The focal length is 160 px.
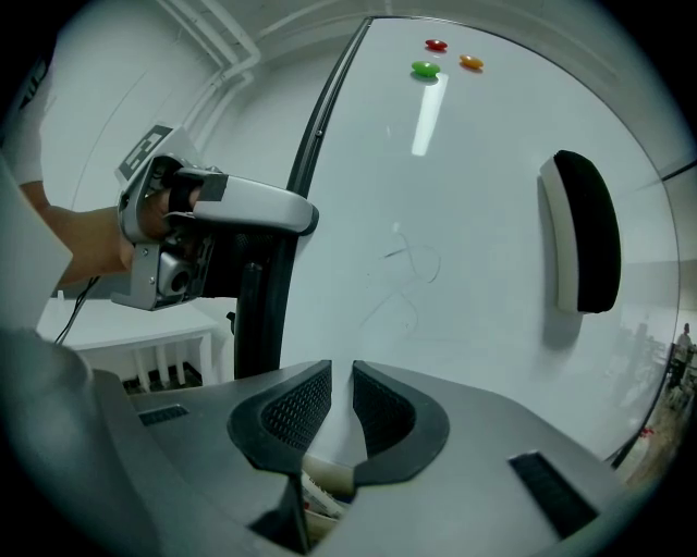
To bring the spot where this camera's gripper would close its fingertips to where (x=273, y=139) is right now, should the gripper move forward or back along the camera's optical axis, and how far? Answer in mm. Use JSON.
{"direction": "forward", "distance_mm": 661}

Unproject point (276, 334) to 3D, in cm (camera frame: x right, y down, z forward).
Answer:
(-5.2, 4.2, 11.1)

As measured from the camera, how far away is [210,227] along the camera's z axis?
88 mm

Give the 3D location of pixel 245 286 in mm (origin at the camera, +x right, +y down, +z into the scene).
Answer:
(-77, 7, 112)

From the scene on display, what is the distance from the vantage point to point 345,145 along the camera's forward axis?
0.106m

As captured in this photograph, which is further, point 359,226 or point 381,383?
point 359,226

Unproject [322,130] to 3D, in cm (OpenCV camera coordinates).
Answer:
(-2.1, -12.4, 11.1)

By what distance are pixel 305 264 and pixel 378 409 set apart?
0.324 feet

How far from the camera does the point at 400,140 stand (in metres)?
0.096

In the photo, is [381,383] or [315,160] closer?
[381,383]

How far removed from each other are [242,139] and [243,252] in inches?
53.21

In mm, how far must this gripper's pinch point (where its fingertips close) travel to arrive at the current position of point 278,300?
56

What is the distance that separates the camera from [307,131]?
4.35 inches

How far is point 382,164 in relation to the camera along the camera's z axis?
9.8cm

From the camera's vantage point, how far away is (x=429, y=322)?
9.7 cm

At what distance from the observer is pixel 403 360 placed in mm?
99

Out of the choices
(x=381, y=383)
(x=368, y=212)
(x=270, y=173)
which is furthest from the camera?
(x=270, y=173)

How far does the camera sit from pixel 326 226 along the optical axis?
106 millimetres

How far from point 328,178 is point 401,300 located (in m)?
0.099

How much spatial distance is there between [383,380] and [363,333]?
0.033m

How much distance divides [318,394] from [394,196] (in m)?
0.132

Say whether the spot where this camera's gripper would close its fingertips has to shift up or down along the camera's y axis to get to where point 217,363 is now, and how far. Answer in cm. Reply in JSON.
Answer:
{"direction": "down", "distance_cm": 54.8}

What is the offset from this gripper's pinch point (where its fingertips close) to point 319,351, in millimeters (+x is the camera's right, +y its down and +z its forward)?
(-13, 1, 5)

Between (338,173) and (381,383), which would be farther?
(338,173)

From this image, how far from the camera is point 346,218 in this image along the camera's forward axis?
0.338 ft

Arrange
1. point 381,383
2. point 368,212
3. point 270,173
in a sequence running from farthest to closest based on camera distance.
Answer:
point 270,173, point 368,212, point 381,383

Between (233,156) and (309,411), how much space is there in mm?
1416
